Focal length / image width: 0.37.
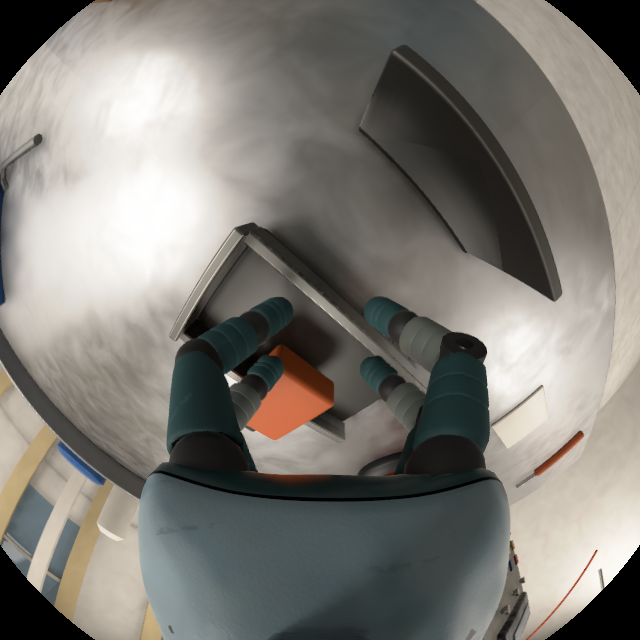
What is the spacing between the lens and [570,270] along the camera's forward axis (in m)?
0.148

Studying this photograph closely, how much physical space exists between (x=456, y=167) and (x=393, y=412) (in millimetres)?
116

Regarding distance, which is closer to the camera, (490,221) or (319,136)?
(490,221)

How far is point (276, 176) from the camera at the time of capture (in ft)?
0.455

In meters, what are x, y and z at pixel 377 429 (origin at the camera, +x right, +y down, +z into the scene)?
(0.069, 0.131, 0.256)

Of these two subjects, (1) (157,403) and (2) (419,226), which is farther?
(1) (157,403)

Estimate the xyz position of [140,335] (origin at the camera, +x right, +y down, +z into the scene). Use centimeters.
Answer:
(-19.8, 1.7, 20.8)

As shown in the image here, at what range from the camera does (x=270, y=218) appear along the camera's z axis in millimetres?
153

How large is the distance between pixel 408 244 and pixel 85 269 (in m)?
0.335

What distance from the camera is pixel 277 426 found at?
17.3 cm

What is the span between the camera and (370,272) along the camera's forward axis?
0.169 metres

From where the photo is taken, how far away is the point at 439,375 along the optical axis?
62 millimetres

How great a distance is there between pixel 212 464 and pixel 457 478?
0.149ft

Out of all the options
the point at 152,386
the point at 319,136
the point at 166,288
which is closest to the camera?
the point at 319,136

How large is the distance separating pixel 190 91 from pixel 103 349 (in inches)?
12.52

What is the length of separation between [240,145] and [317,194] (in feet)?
0.222

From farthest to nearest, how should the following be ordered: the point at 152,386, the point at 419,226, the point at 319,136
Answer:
the point at 152,386
the point at 419,226
the point at 319,136

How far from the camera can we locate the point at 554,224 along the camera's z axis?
13.1cm

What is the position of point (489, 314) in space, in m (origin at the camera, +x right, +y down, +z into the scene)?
(0.157, -0.005, 0.180)

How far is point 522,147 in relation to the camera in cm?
10.5

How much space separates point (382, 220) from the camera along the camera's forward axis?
151 mm

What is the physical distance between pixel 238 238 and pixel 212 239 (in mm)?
60
